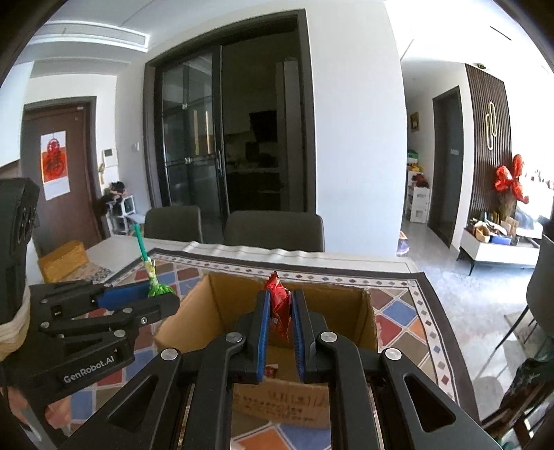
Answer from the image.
Q: What distance separates pixel <428, 151> from pixel <323, 263> in m? Use a full sentence.
A: The distance of pixel <428, 151> from pixel <323, 263> is about 3.39 meters.
Q: Compare the red wrapper at pixel <278, 305> with pixel <323, 263>: which one is closer to the camera? Use a full sentence.
A: Measured from the camera, the closer of the red wrapper at pixel <278, 305> and pixel <323, 263> is the red wrapper at pixel <278, 305>.
Q: Kindly provide the distance between pixel <253, 394> and the red wrapper at pixel <278, 305>. (in m) Use a full sentence.
A: The distance of pixel <253, 394> from the red wrapper at pixel <278, 305> is about 0.13 meters.
Q: Given pixel <253, 394> and pixel <426, 196>, return the one closer to the camera. Use a full sentence.
A: Between pixel <426, 196> and pixel <253, 394>, the nearer to the camera turns out to be pixel <253, 394>.
